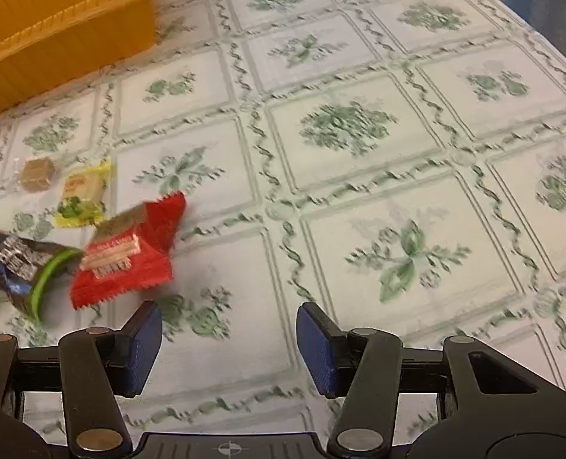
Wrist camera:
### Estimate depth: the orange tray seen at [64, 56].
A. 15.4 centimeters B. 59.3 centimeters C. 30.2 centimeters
C.

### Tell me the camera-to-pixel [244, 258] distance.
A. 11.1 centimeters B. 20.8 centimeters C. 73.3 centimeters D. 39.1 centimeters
B.

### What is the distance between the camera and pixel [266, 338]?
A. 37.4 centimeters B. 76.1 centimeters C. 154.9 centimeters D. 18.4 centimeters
D.

